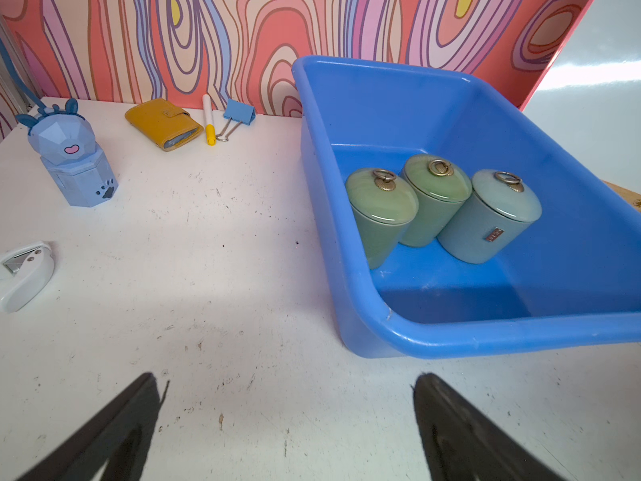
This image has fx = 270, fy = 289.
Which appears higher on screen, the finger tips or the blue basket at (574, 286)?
The blue basket at (574, 286) is higher in the image.
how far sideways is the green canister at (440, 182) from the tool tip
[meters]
Looks like 0.173 m right.
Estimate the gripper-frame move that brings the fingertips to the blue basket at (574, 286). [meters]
It's 0.311 m right, 0.088 m down and 0.173 m forward in the gripper's frame.
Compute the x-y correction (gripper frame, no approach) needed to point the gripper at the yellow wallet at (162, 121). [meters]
Shift 0.195 m left and 0.048 m up.
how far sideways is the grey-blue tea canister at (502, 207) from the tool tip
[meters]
Looks like 0.237 m right.
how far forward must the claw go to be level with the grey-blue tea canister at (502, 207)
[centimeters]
21.4 cm more.
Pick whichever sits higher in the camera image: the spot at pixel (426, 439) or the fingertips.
In the camera image, the fingertips appear higher than the spot at pixel (426, 439).
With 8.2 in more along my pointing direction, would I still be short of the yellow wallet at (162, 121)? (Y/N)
Y.
